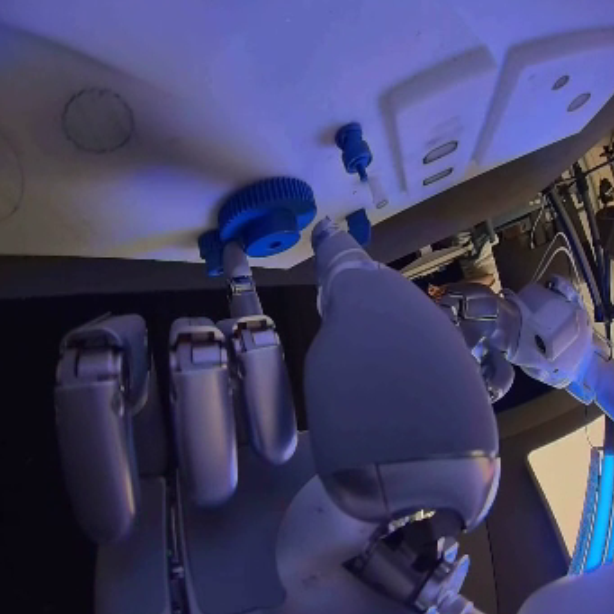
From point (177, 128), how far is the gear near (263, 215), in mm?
It comes to 62 millimetres.
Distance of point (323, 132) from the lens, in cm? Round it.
Roughly 10 centimetres from the viewpoint.
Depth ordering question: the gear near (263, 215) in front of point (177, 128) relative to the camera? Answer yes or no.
no
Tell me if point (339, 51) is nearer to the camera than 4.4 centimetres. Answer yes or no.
no
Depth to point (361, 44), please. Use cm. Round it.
It's 6 centimetres away.
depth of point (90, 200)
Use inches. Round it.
Estimated at 3 inches.
